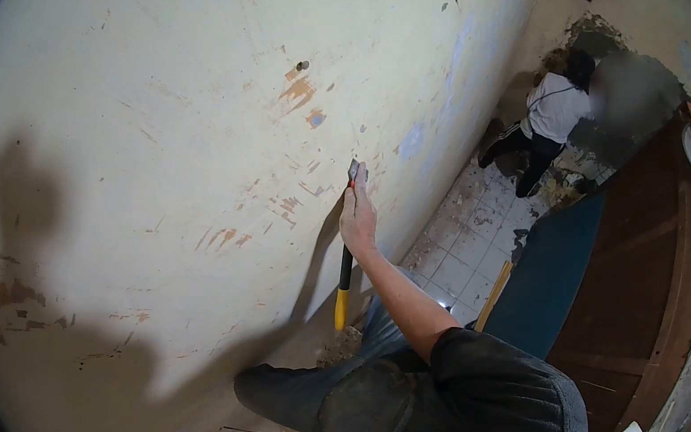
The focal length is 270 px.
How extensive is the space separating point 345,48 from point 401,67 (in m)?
0.174

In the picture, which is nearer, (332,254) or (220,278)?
(220,278)

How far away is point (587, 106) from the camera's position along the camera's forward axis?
1.245 metres

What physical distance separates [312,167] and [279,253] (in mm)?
163

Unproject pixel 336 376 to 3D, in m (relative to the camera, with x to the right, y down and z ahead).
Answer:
(-0.025, 0.360, 0.539)

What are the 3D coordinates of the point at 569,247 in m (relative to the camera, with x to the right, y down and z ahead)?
(1.529, 0.229, 1.399)

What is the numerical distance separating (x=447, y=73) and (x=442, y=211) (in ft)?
6.878

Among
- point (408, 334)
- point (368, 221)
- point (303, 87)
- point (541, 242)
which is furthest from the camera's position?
point (541, 242)

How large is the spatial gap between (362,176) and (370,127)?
0.303 feet

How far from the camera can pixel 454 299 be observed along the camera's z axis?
2286 millimetres

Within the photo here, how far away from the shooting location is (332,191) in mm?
481

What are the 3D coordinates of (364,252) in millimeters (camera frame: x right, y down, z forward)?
(33, 64, 477)

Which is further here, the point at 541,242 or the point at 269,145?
the point at 541,242

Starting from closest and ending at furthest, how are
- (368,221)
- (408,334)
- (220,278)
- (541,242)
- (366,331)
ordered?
(220,278) → (408,334) → (368,221) → (366,331) → (541,242)

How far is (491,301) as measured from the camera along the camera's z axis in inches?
85.40

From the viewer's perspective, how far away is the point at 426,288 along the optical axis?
2344 mm

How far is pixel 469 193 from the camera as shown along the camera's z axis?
2589 millimetres

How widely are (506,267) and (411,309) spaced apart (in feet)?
7.547

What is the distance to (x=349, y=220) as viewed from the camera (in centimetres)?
48.2

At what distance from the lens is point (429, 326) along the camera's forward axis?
0.397m

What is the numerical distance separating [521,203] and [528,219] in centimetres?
20.1

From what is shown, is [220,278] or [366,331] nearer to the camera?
[220,278]

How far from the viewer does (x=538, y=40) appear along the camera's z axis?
1481mm
